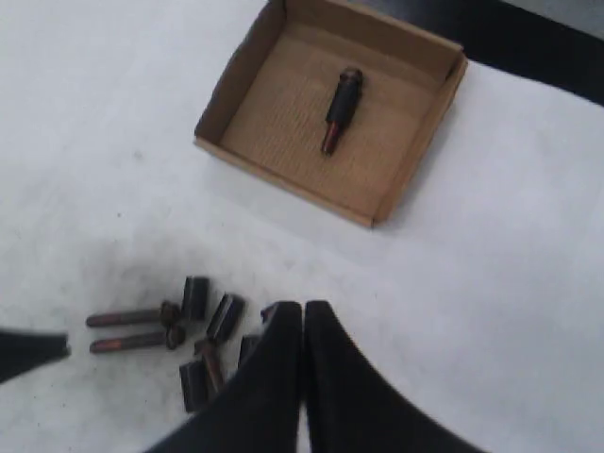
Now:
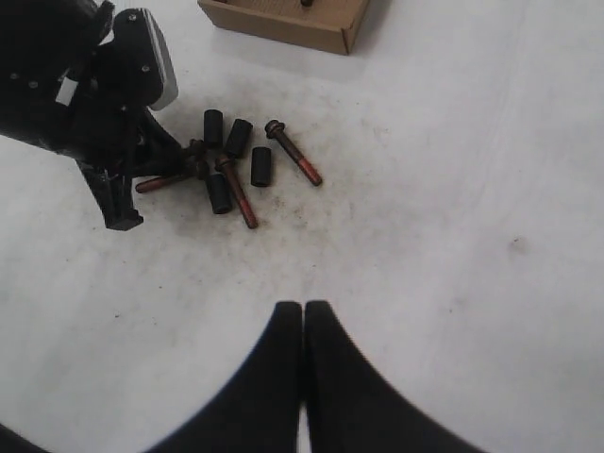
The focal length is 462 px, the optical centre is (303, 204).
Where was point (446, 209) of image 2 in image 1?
out of view
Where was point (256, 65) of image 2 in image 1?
[257, 218]
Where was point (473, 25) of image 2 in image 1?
[524, 221]
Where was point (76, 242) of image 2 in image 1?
[14, 414]
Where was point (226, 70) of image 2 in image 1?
[220, 216]
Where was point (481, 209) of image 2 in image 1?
out of view
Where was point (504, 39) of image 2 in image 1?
[558, 248]
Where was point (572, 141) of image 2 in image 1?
out of view
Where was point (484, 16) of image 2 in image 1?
[538, 213]
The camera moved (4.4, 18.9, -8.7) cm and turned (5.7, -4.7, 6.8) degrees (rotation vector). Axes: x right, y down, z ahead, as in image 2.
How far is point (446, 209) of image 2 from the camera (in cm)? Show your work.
Same point in image 1: out of view, so can't triangulate
Estimated depth ≈ 38.6 cm
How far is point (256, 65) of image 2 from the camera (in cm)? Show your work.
Same point in image 1: (257, 218)
Lens distortion: small
Corrected for the turn = (257, 218) rotated by (-5.7, 4.7, -6.8) degrees = (299, 267)
Disparity in y = 267 − 65 = 202 px
Pixels from centre = 267 − 204 = 63 px
Depth = (focal length × move down − pixels from centre × move ahead) / disparity = (462 × 18.9 − 63 × (-8.7)) / 202 = (8731.8 − (-548.1)) / 202 = 9279.9 / 202 = 45.9 cm
